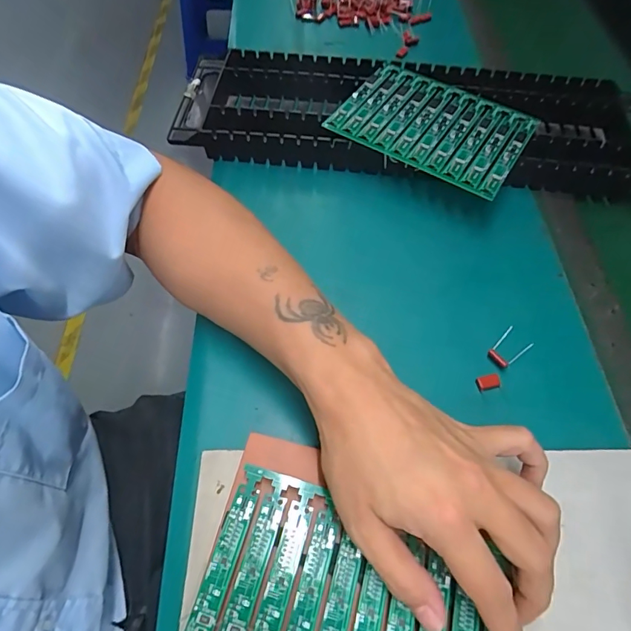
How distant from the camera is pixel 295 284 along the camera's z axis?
28.8cm

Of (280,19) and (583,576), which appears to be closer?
(583,576)

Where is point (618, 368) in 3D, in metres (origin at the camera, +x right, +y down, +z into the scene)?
(0.226, 0.039, 0.329)

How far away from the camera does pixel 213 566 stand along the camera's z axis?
24.5 cm

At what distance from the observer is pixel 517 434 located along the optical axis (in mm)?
258

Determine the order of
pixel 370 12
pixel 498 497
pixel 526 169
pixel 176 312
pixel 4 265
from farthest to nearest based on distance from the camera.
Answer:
pixel 176 312, pixel 370 12, pixel 526 169, pixel 4 265, pixel 498 497

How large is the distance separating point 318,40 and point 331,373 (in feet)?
1.567

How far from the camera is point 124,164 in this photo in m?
0.300

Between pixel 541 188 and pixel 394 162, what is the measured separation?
0.472 feet

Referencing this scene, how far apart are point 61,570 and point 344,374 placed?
0.260 metres

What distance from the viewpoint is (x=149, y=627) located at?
16.19 inches

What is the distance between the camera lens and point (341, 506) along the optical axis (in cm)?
24.0

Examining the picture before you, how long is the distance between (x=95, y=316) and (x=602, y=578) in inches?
43.64

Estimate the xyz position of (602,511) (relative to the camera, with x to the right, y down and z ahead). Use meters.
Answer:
(0.182, 0.124, 0.279)

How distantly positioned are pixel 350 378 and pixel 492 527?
10.4 cm

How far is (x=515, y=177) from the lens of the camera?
0.411m

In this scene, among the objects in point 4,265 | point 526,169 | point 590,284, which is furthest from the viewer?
point 526,169

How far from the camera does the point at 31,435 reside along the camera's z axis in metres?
0.282

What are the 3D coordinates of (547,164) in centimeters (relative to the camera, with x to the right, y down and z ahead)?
(20.9, -13.6, 39.8)

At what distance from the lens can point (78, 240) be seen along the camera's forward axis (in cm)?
28.1

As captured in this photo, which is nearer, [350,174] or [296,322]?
[296,322]

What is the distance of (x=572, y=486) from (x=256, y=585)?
0.674 feet

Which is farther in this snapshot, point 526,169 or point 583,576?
point 526,169
